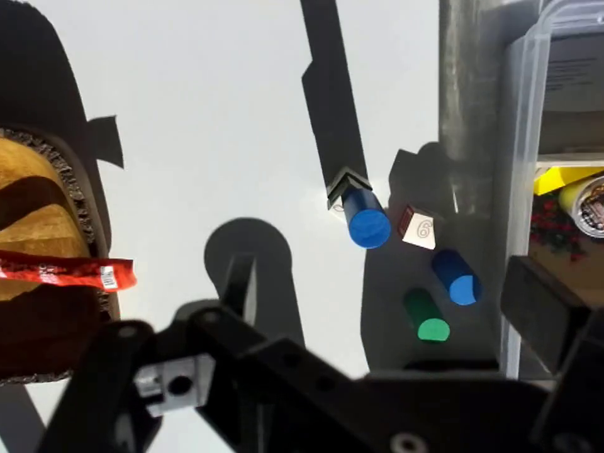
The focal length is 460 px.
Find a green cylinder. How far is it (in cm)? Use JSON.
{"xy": [432, 329], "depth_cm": 41.5}
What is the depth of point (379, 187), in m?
0.434
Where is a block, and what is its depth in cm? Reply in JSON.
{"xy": [416, 225], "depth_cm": 41.4}
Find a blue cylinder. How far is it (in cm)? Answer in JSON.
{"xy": [368, 222], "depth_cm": 32.1}
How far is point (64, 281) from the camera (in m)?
0.408
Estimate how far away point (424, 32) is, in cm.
39.0
